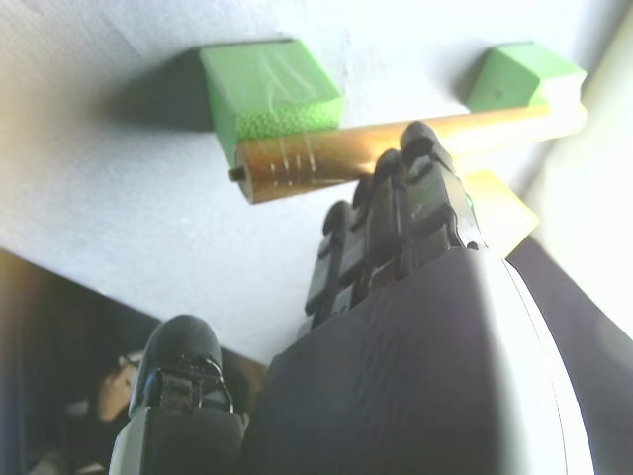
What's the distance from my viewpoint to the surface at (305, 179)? I'd estimate 11.6cm.
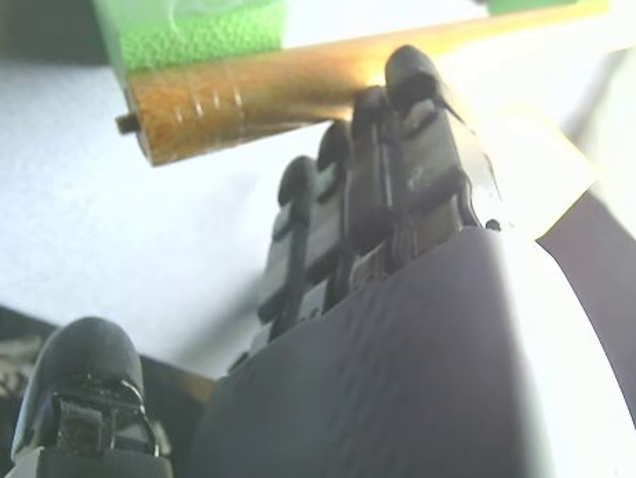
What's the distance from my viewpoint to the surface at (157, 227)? I'd estimate 22.5cm.
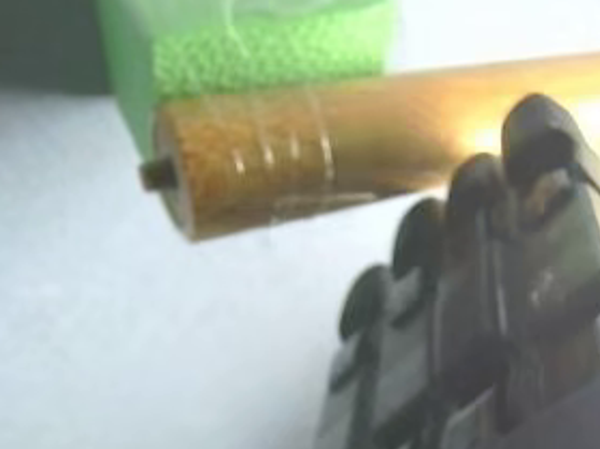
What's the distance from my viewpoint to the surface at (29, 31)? I'd estimate 15.1cm.
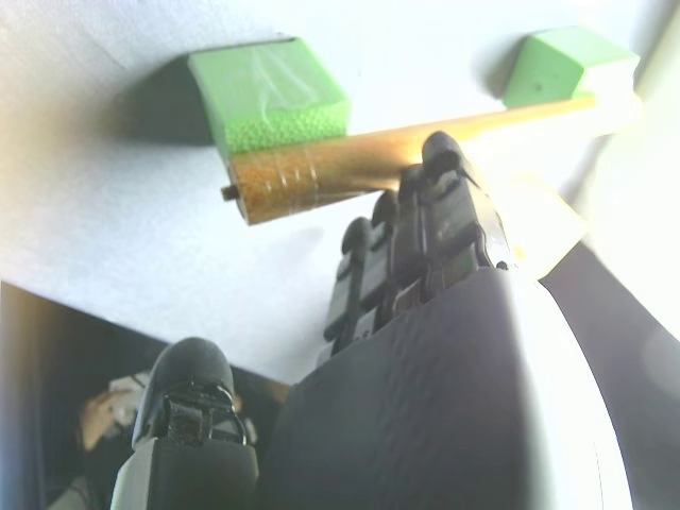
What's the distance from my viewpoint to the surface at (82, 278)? I'd estimate 16.6cm.
